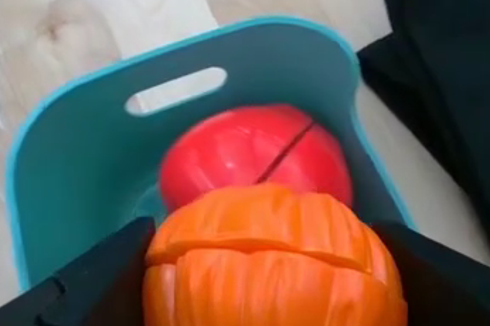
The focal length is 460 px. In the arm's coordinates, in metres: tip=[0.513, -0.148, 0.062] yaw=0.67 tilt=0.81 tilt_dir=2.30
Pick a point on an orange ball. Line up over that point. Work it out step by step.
Orange ball: at (272, 295)
Going straight down, the gripper lands at: (272, 244)
Error right in the image ≈ -0.001 m
Error up in the image ≈ -0.017 m
Image right, in the arm's axes = (cos(yaw), sin(yaw)) = (cos(0.67), sin(0.67)) = (0.784, 0.621)
Image up, in the arm's axes = (-sin(yaw), cos(yaw)) = (-0.621, 0.784)
Move = error right × image right + error up × image up = -0.001 × (0.784, 0.621) + (-0.017) × (-0.621, 0.784) = (0.010, -0.014) m
New position = tip + move = (0.513, -0.148) + (0.010, -0.014) = (0.523, -0.162) m
Length of the move = √(0.010² + (-0.014)²) = 0.017 m
Lined up to begin with (within 0.02 m)? 0.017 < 0.02, so yes
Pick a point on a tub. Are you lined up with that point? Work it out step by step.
Tub: at (80, 160)
Going straight down, the gripper lands at: (272, 244)
Error right in the image ≈ -0.059 m
Error up in the image ≈ 0.034 m
Image right, in the arm's axes = (cos(yaw), sin(yaw)) = (cos(0.67), sin(0.67)) = (0.784, 0.621)
Image up, in the arm's axes = (-sin(yaw), cos(yaw)) = (-0.621, 0.784)
Move = error right × image right + error up × image up = -0.059 × (0.784, 0.621) + 0.034 × (-0.621, 0.784) = (-0.067, -0.010) m
New position = tip + move = (0.513, -0.148) + (-0.067, -0.010) = (0.446, -0.158) m
Length of the move = √((-0.067)² + (-0.010)²) = 0.068 m
Lined up (within 0.02 m)? 0.068 ≥ 0.02, so no
